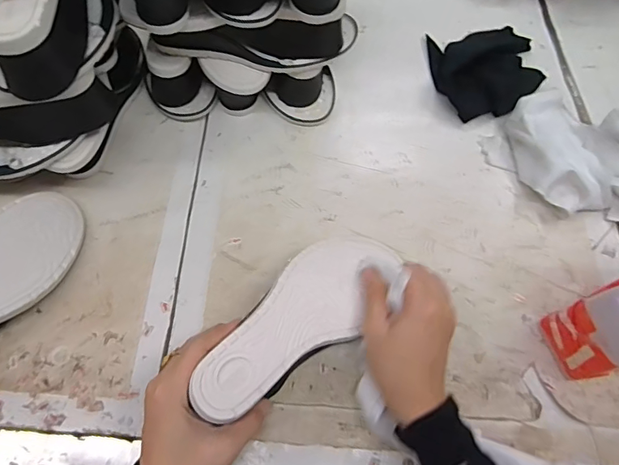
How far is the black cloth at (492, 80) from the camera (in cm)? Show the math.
Opposite edges: (436, 91), (542, 73)
Actual size ≈ 13.1 cm
Size in the image = √((542 − 436)² + (91 − 73)²) = 108 px
Focal length ≈ 450 px
Depth = focal length × actual size / size in the image = 450 × 13.1 / 108 = 54.6 cm
